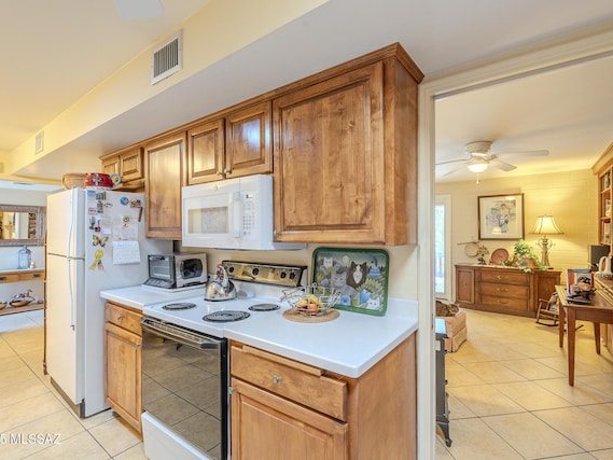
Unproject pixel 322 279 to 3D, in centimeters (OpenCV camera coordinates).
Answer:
(10, 30, 192)

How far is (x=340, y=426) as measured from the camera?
1.08 metres

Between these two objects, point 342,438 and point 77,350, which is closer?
point 342,438

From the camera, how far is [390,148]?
4.40 feet

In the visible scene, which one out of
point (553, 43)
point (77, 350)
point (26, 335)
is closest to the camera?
point (553, 43)

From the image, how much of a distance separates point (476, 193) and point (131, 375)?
217 inches

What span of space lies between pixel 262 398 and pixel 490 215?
5177mm

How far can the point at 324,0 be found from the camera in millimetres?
1053

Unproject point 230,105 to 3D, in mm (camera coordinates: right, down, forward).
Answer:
(-464, -761, 1937)

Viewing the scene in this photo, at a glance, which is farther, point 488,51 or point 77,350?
point 77,350

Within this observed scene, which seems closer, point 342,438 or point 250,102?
point 342,438

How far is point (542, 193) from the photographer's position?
488 cm

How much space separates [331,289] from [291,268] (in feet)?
1.02

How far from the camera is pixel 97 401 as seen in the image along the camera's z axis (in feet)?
7.61

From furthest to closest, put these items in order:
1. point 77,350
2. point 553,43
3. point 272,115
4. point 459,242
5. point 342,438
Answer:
point 459,242
point 77,350
point 272,115
point 553,43
point 342,438

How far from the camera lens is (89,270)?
2281 mm

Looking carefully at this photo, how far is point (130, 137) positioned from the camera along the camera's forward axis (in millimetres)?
2530

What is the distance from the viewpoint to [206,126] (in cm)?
213

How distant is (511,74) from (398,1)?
0.71m

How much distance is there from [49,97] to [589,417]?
4637 mm

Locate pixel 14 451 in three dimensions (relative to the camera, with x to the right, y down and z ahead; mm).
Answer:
(-1765, 1343, 1945)

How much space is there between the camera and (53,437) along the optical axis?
6.80ft

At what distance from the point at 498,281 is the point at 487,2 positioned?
4.73 m
